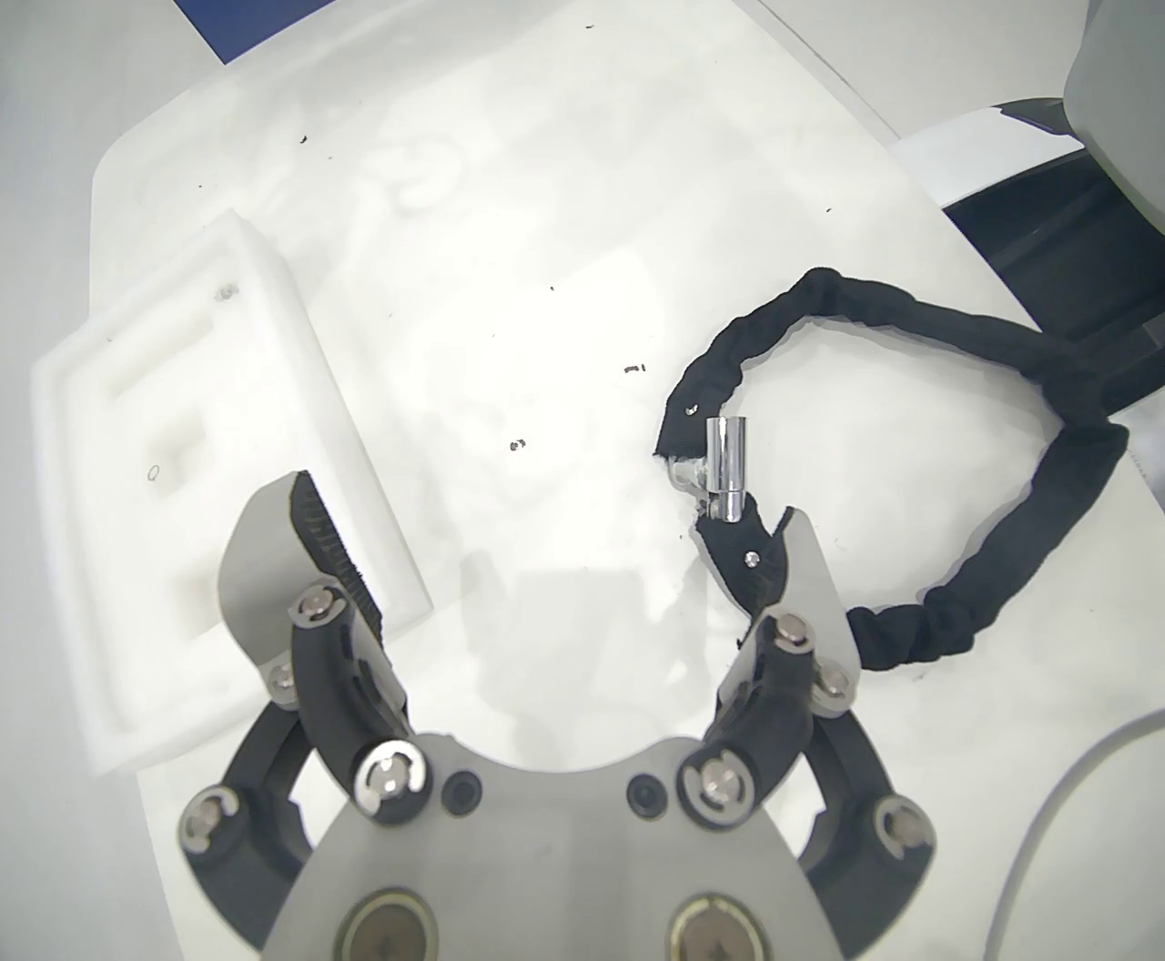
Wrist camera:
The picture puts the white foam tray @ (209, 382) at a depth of 10.5 inches.
